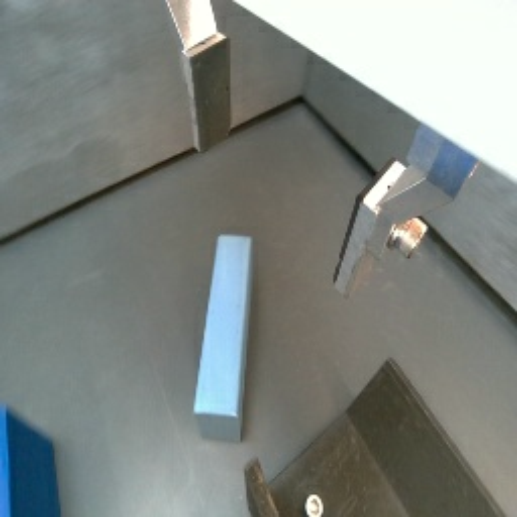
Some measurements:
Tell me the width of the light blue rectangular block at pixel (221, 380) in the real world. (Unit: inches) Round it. Around 1 in across.
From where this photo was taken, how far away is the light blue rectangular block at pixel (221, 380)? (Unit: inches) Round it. Close to 7 in.
